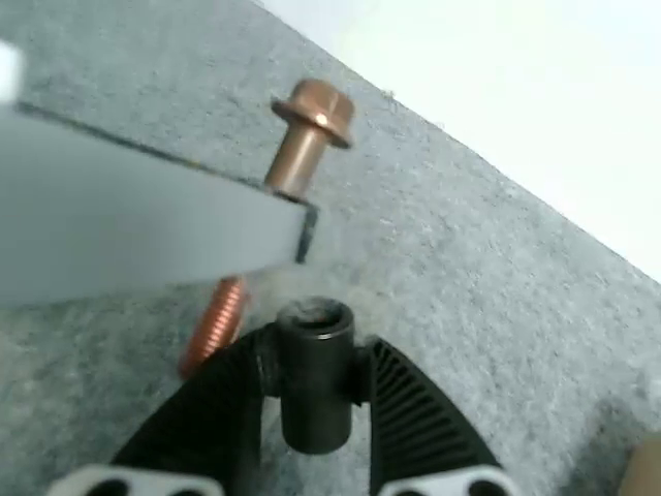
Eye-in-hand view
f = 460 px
The distance from the camera to the sleeve seen at x=312, y=379 is 109 mm.
The distance from the camera to point x=502, y=182 is 436 mm.
The distance from the camera to point x=89, y=448 is 170 mm.
The distance from the camera to point x=555, y=36 is 385 mm.
The distance from the camera to point x=642, y=231 is 404 mm.
The distance from the camera to point x=516, y=291 is 327 mm.
The camera is separated from point x=317, y=259 by 279 mm.
